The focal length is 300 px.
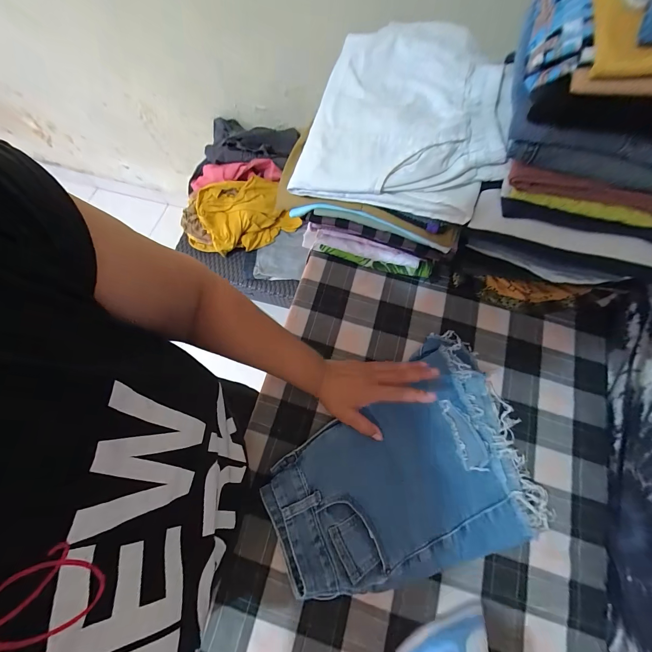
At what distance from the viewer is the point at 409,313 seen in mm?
494

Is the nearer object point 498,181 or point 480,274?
point 498,181

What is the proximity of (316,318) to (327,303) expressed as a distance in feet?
0.102

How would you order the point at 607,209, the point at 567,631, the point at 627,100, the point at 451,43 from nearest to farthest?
the point at 627,100 → the point at 607,209 → the point at 567,631 → the point at 451,43

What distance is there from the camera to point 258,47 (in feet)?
2.253

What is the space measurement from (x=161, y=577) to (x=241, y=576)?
225 mm

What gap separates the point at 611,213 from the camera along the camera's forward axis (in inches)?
12.82

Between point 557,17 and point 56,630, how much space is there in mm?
560

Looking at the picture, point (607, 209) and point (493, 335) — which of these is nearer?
point (607, 209)

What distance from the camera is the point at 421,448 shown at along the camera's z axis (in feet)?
1.398

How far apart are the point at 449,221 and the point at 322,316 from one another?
0.230m

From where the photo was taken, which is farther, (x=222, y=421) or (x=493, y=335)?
(x=493, y=335)

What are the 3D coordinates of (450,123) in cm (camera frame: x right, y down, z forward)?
(15.8, -25.6, 37.8)

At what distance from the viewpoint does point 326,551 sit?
358 mm

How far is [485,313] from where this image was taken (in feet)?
1.636

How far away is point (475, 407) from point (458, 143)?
0.357 m

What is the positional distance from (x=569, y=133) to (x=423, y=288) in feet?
0.867

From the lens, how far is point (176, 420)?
23.6cm

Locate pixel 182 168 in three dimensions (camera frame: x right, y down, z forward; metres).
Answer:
(-0.697, -0.765, 1.453)

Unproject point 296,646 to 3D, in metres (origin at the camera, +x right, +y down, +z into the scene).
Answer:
(-0.035, 0.383, 0.358)

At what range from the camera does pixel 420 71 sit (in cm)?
40.0

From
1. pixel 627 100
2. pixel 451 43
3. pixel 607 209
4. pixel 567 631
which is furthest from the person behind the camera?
pixel 451 43

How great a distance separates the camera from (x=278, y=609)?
0.369 meters
